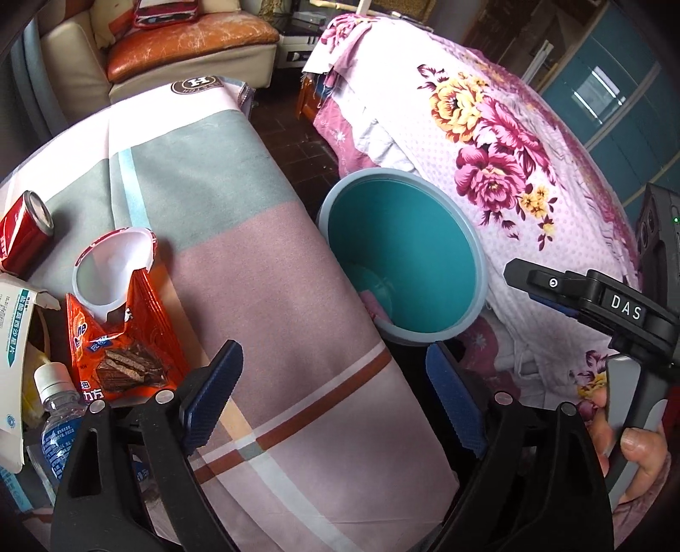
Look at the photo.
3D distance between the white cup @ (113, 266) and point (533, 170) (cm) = 51.5
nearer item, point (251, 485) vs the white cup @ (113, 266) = point (251, 485)
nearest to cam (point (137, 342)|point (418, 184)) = point (137, 342)
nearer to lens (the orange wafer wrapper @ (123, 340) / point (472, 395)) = point (472, 395)
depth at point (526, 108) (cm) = 48.2
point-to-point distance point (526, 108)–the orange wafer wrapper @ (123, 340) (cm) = 93.6
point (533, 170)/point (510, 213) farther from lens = point (510, 213)
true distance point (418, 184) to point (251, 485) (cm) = 39.0
